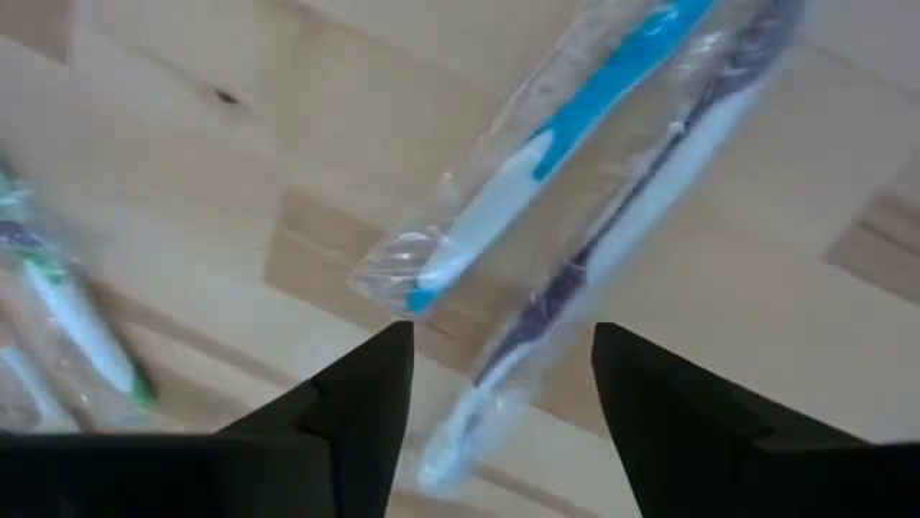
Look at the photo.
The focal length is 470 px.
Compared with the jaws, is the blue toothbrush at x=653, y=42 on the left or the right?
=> right
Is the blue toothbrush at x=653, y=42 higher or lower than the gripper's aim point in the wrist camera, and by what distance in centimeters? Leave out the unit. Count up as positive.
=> +6.6
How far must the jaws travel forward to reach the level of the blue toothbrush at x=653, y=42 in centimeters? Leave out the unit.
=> 3.1
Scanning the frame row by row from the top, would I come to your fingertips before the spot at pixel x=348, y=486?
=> yes
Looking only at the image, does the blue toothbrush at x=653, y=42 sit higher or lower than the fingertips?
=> higher
